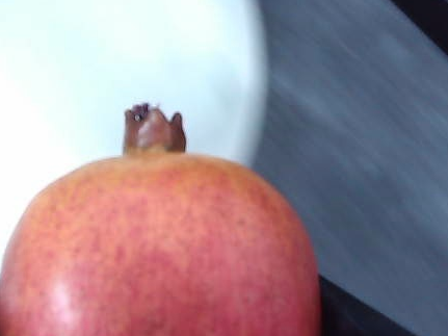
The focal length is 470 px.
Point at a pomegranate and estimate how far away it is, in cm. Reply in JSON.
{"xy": [158, 307], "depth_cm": 8.1}
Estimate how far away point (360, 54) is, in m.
0.20
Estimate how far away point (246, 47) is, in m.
0.20
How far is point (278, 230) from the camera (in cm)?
9.3
